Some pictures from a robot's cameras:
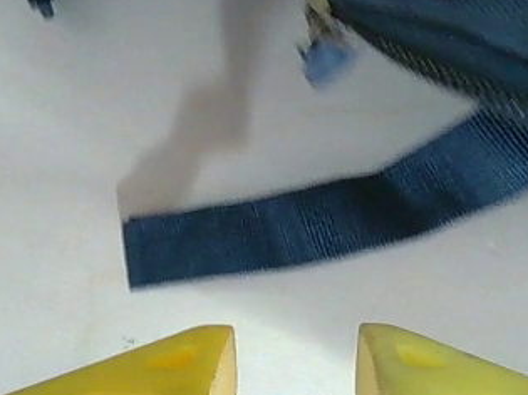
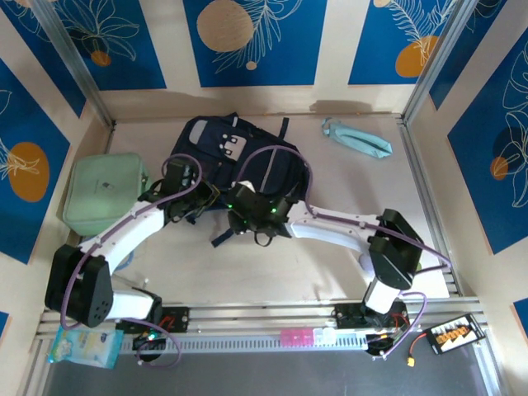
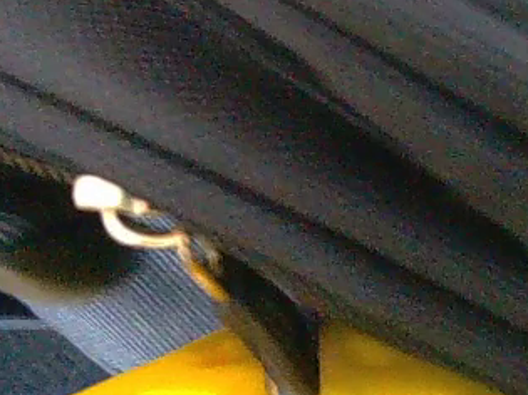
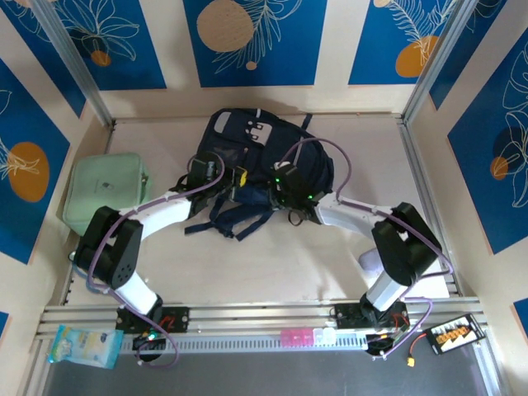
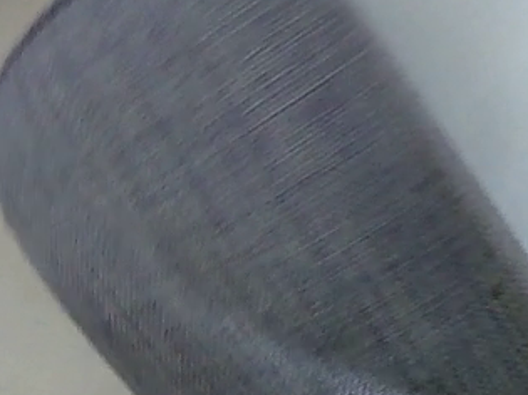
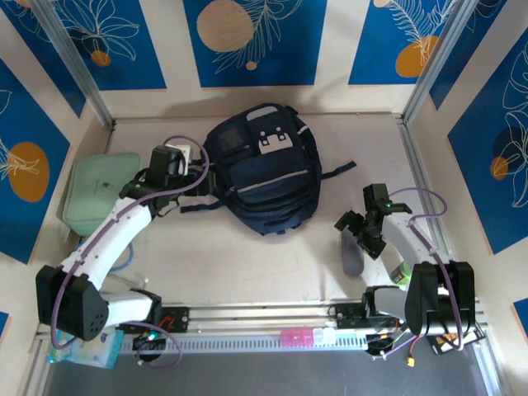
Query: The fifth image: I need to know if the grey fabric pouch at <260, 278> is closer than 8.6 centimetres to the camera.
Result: no
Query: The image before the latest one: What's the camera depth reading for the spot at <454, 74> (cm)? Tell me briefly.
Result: Estimated at 9.8 centimetres.
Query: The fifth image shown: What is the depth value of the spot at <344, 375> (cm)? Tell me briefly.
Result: Depth: 12.0 centimetres.
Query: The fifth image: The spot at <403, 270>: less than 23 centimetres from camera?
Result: yes
